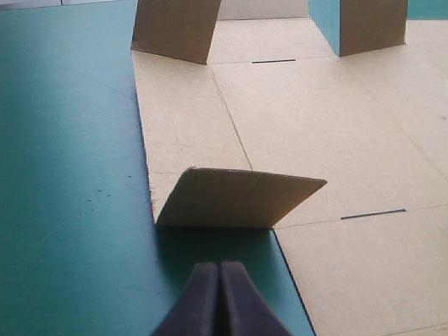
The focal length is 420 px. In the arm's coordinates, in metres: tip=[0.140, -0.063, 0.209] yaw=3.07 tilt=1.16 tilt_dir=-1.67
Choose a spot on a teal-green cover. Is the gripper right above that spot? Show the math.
Teal-green cover: at (51, 212)
Going straight down, the gripper lands: below the image
Offset right in the image ≈ -0.124 m
Offset up in the image ≈ 0.161 m
Image right, in the arm's axes = (cos(yaw), sin(yaw)) = (cos(3.07), sin(3.07)) = (-0.997, 0.072)
Image up, in the arm's axes = (-sin(yaw), cos(yaw)) = (-0.072, -0.997)
Move = offset right · image right + offset up · image up = -0.124 · (-0.997, 0.072) + 0.161 · (-0.072, -0.997) = (0.112, -0.169) m
Goal = tip + move = (0.140, -0.063) + (0.112, -0.169) = (0.252, -0.232) m
Length of the move = √(0.112² + (-0.169)²) = 0.203 m
Lined up (within 0.02 m)? 0.203 ≥ 0.02, so no
